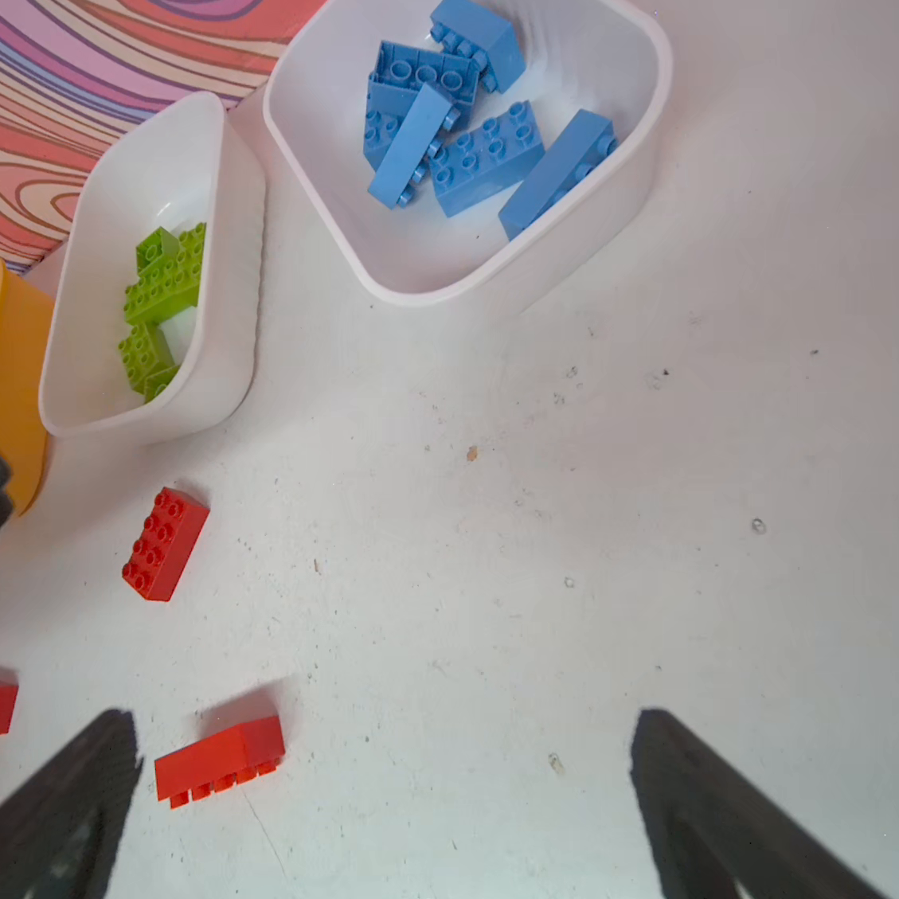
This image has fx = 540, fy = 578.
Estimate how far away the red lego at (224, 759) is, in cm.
28.2
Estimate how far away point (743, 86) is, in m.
0.268
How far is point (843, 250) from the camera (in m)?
0.228
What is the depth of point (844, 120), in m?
0.242
